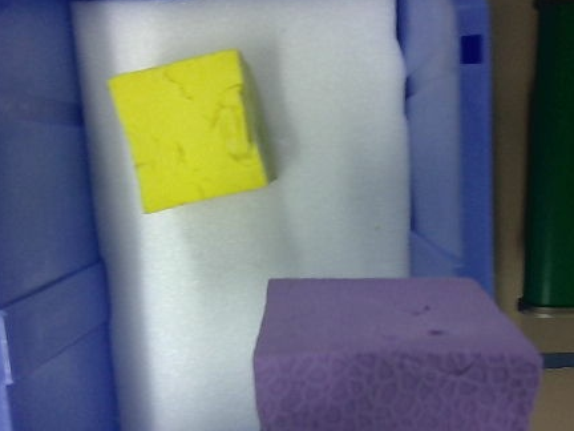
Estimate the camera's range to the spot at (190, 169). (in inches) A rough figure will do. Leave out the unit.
11
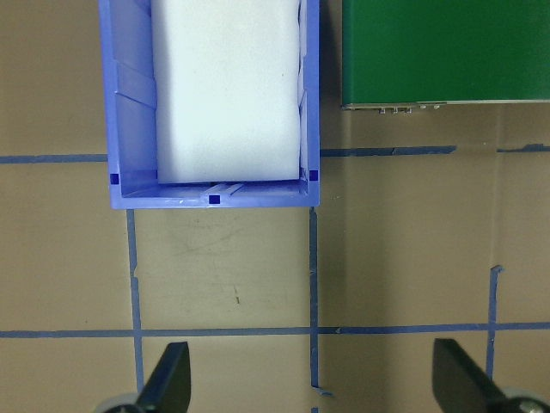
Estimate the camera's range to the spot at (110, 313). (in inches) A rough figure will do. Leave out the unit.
21
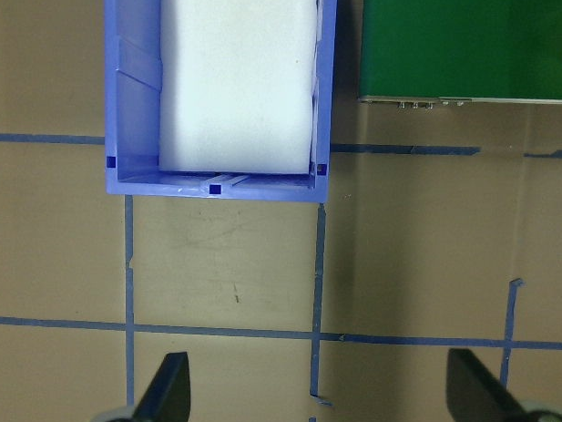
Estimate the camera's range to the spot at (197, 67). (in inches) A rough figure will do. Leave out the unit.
18
